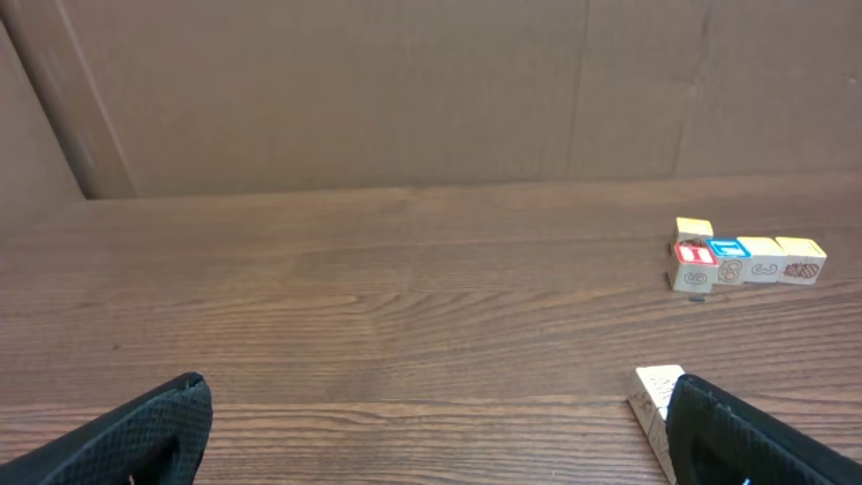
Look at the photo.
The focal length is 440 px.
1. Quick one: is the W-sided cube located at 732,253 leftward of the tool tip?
no
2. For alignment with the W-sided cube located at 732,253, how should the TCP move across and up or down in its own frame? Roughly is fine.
26 cm to the right / 10 cm down
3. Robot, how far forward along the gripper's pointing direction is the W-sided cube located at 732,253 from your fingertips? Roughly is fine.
27 cm
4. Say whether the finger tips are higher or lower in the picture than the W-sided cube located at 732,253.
lower
